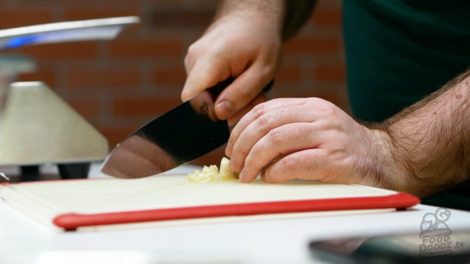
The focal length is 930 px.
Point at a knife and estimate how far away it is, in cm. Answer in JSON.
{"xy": [171, 138], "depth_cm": 120.9}
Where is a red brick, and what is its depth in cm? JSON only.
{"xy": [62, 50], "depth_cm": 229.7}
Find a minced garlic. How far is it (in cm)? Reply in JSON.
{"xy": [213, 173], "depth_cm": 113.8}
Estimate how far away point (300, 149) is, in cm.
106.4
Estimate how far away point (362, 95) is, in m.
1.618
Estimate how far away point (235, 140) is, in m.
1.114
